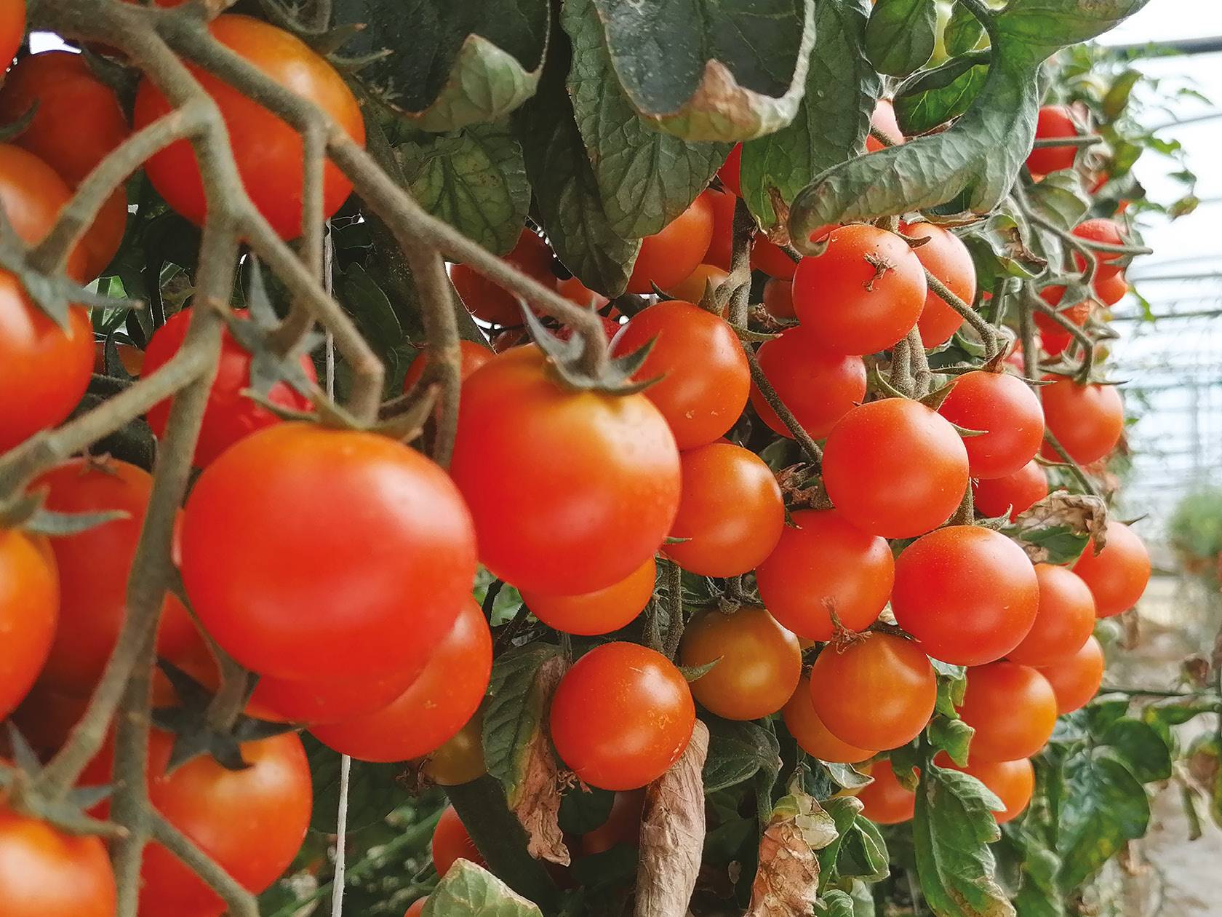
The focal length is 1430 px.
How wide should I open the fingers to get around the tomato at (326,553) (millimetres)?
31

Depth reading at the tomato at (326,553) (millimetres)?
150

